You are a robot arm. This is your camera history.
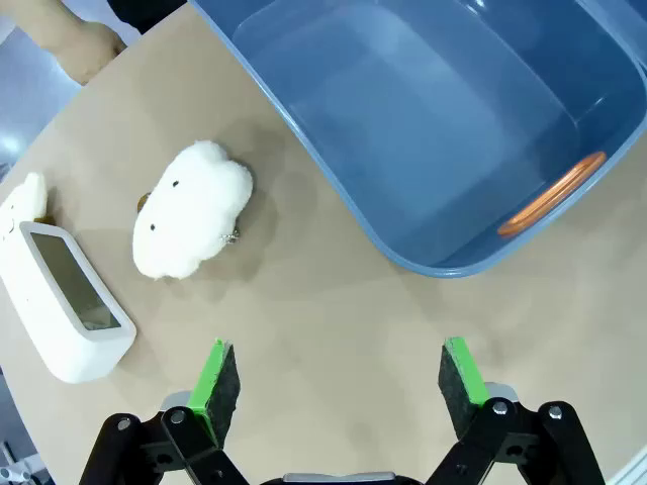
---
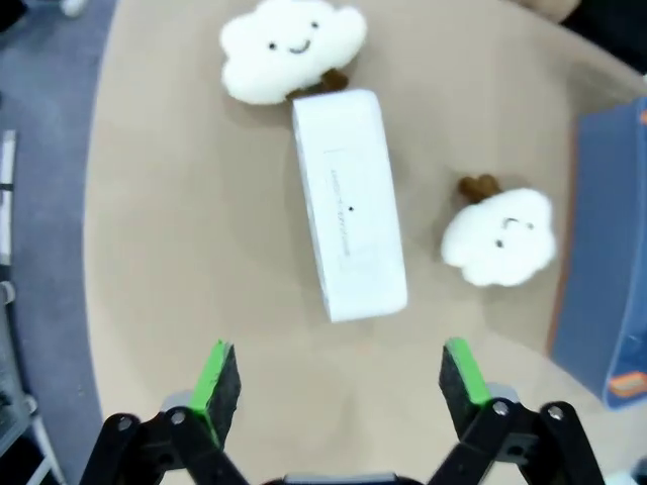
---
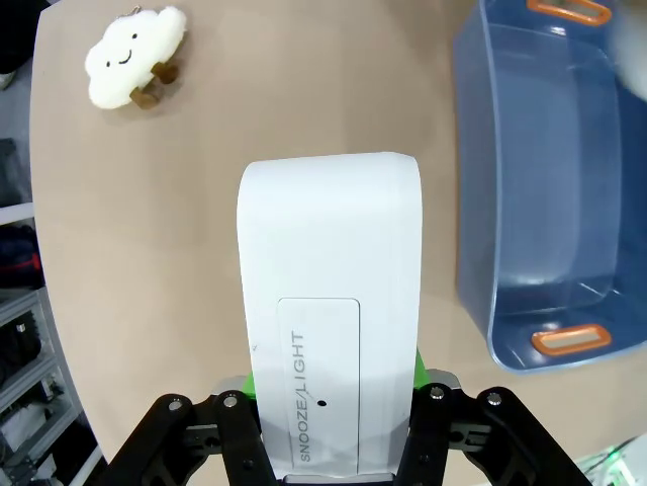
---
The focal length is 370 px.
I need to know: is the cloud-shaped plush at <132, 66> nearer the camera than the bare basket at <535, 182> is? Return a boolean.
true

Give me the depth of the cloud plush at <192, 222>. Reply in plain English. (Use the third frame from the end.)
Maybe 21.8 cm.

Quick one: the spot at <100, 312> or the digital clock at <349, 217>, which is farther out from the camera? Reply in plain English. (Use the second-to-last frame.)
The spot at <100, 312> is further.

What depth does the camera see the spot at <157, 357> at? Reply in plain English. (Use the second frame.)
Maybe 26.4 cm.

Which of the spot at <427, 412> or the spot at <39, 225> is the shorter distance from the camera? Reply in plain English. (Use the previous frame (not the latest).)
That would be the spot at <427, 412>.

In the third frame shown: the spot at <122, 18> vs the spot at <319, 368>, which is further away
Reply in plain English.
The spot at <122, 18> is more distant.

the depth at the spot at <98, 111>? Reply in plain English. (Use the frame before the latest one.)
It's about 23.2 cm away.

